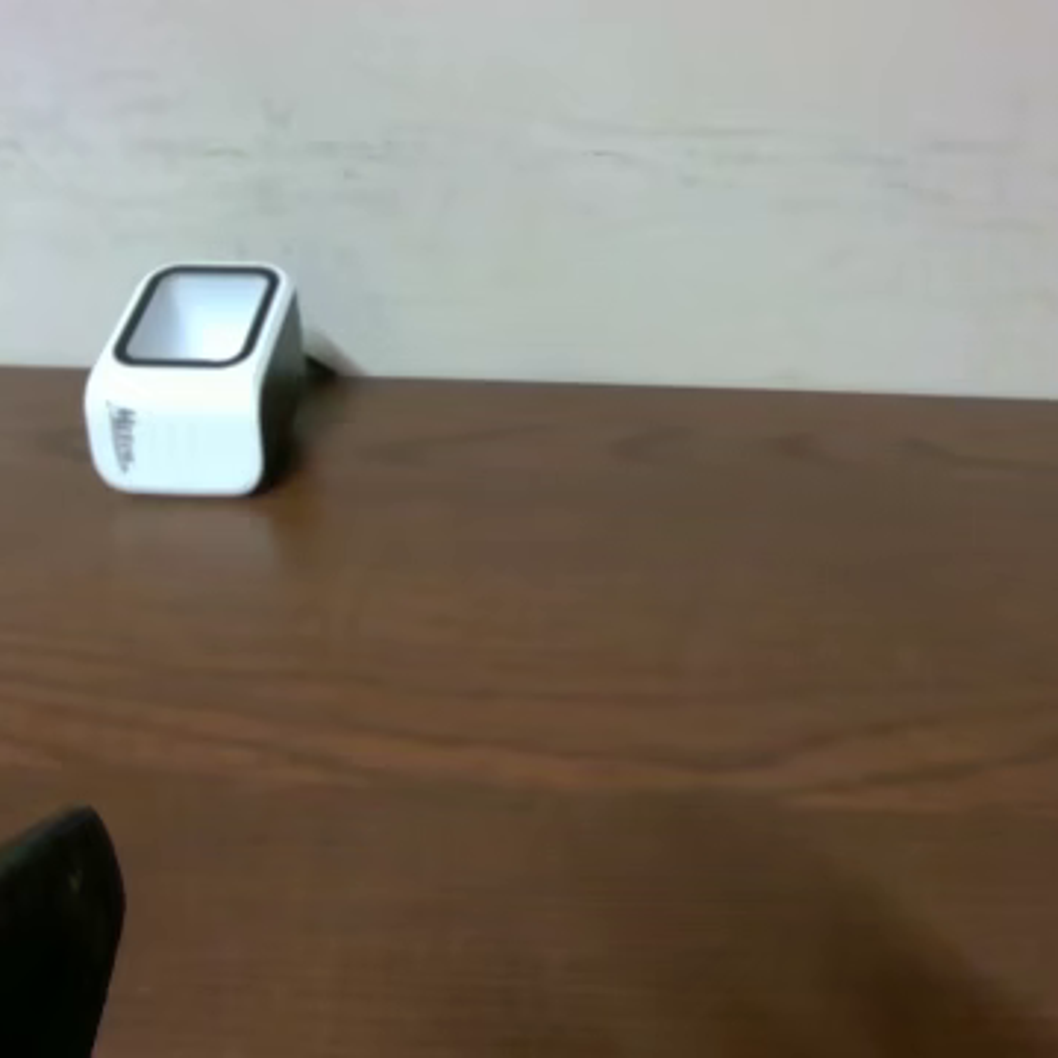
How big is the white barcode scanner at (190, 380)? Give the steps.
Real size ~ 10.6 cm
Edge pixels: (89, 380), (301, 380)
Size in pixels = 301 - 89 = 212 px
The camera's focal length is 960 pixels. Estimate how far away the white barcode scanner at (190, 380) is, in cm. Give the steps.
Depth = focal length * real size / size in pixels = 960 * 10.6 / 212 = 48.0 cm
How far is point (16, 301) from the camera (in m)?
0.61
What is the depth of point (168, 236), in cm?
58.5
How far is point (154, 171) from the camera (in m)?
0.56
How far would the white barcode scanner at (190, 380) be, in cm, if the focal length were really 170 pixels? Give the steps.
Depth = focal length * real size / size in pixels = 170 * 10.6 / 212 = 8.5 cm
